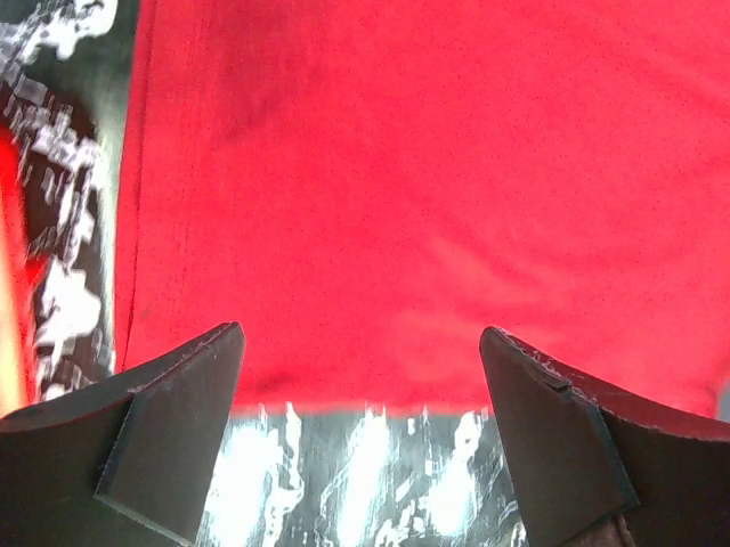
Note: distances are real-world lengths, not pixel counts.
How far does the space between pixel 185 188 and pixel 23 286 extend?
3.54 inches

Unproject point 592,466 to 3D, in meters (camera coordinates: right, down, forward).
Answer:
(0.040, 0.033, 0.077)

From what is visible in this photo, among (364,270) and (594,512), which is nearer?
(594,512)

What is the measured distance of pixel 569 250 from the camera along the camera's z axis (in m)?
0.333

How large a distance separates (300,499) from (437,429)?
12.3cm

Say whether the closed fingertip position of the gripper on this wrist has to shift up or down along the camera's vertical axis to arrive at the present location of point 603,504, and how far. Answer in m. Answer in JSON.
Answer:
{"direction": "down", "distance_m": 0.019}

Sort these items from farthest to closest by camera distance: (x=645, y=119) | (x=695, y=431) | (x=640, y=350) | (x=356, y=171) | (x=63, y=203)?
(x=640, y=350) > (x=645, y=119) > (x=356, y=171) > (x=63, y=203) > (x=695, y=431)

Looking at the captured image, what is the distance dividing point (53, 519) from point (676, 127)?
1.308 feet

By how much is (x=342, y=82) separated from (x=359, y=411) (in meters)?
0.226

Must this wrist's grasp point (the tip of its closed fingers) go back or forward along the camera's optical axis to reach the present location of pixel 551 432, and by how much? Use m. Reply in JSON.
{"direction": "back", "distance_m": 0.055}

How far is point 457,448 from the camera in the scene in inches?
15.26

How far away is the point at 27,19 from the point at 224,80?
0.078 m

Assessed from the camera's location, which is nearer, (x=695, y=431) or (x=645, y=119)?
(x=695, y=431)

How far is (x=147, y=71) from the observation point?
0.202 meters

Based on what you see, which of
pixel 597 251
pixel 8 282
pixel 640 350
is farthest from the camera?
pixel 640 350

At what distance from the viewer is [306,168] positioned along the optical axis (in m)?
0.244

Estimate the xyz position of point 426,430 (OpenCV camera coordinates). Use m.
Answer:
(0.049, 0.125, 0.364)

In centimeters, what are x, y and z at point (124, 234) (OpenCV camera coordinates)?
(-12.4, -2.2, 22.7)

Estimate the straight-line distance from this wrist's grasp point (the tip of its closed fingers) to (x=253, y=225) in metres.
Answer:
0.125

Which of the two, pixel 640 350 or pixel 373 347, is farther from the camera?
pixel 640 350

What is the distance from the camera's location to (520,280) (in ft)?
1.078

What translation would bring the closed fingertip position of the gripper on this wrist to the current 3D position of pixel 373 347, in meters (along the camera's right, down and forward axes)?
(0.007, 0.029, 0.160)

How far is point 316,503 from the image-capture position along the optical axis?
1.172ft

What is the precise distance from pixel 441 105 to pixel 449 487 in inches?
13.07

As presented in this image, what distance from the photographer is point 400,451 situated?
36.5 cm

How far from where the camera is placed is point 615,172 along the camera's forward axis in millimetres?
316

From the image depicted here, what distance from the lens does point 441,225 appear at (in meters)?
0.287
